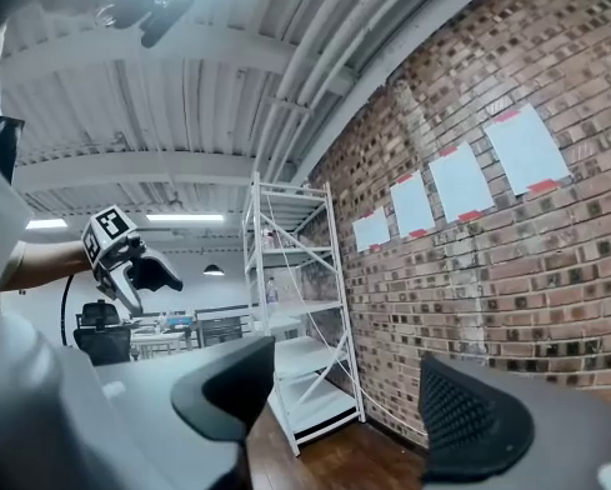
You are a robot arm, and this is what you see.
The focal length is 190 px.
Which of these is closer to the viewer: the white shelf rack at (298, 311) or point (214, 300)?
the white shelf rack at (298, 311)
